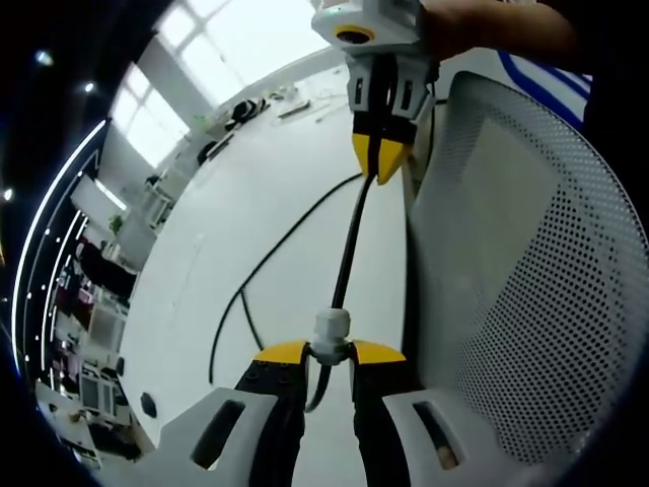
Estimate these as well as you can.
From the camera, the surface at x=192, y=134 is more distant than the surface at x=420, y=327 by 2.092 m.
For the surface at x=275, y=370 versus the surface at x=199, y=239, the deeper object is the surface at x=199, y=239.
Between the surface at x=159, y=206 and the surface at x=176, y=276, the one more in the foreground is the surface at x=176, y=276.
